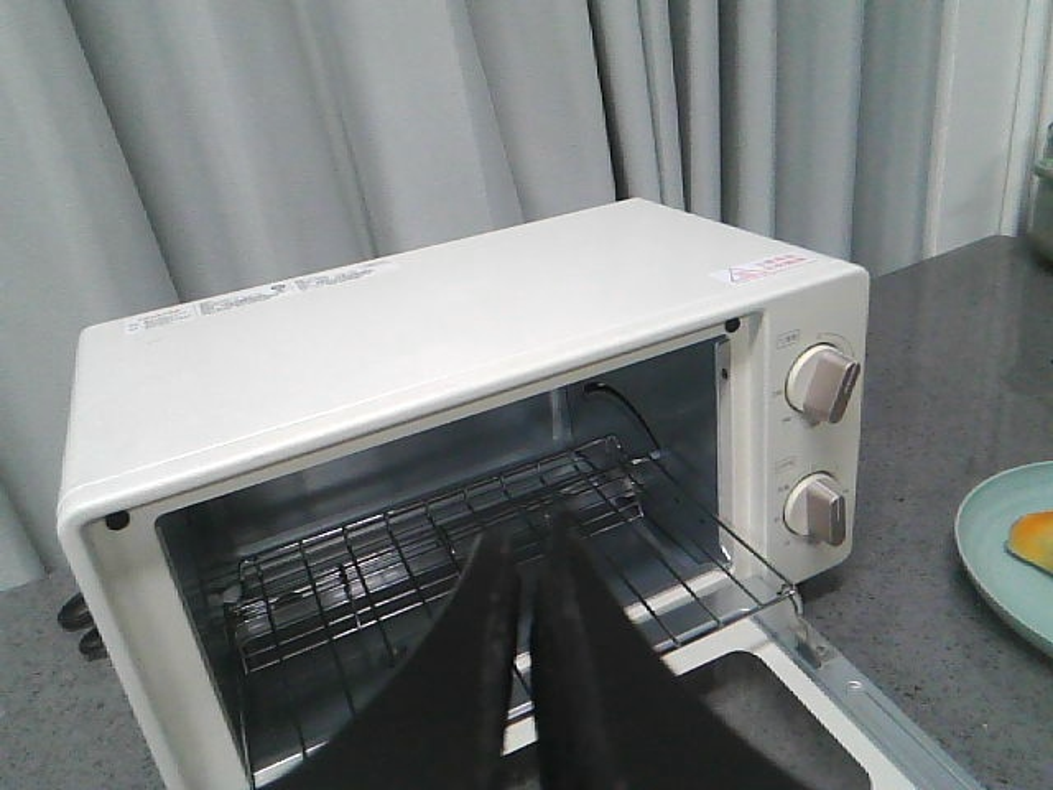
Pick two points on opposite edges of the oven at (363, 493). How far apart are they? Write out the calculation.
Physical size ≈ 35.6 cm
Endpoints: (61, 493), (854, 493)
Size in pixels = 854 - 61 = 793 px
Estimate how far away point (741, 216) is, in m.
0.82
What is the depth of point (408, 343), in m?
0.36
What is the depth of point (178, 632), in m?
0.31
